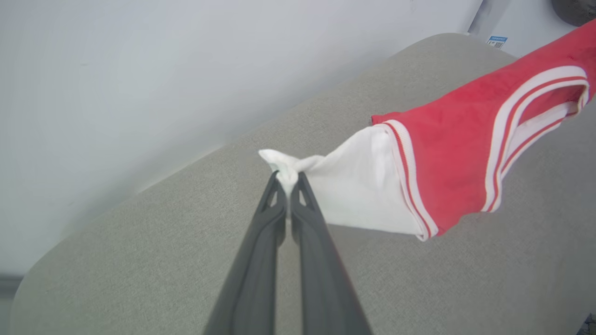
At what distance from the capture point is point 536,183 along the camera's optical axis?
34.8 centimetres

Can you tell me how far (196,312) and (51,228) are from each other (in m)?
0.538

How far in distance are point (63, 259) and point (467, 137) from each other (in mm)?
576

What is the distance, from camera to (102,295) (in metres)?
0.304

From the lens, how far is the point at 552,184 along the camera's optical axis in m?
0.346

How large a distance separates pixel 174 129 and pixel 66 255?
30.7 cm

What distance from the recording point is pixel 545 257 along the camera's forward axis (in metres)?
0.294

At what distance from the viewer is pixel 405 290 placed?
28.0cm

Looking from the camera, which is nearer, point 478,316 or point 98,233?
point 478,316

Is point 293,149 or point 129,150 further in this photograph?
point 129,150

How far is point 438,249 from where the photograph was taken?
0.302m

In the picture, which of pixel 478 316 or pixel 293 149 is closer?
pixel 478 316

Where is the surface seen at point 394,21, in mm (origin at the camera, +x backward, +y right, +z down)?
(-704, 302, -436)

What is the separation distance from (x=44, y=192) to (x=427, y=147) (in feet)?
2.332

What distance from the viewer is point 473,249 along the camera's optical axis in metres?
0.302

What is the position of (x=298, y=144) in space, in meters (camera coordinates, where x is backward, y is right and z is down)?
(-0.424, 0.000, -0.029)

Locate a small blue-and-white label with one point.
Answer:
(497,42)

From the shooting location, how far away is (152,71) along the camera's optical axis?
1.409 ft
